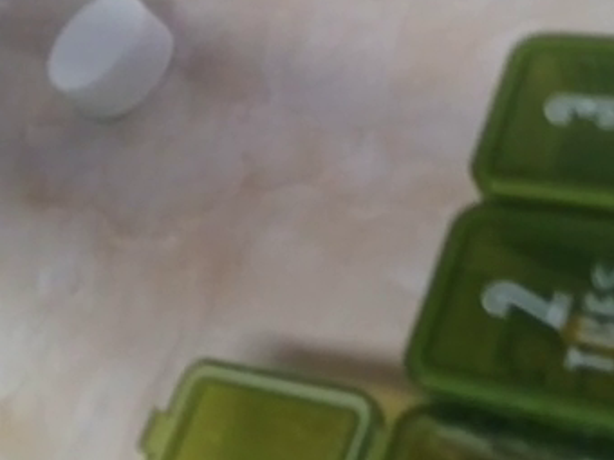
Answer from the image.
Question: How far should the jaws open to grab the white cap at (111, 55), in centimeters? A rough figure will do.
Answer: The white cap at (111, 55): about 3 centimeters.

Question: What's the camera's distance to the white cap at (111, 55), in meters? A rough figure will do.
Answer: Approximately 0.20 meters.

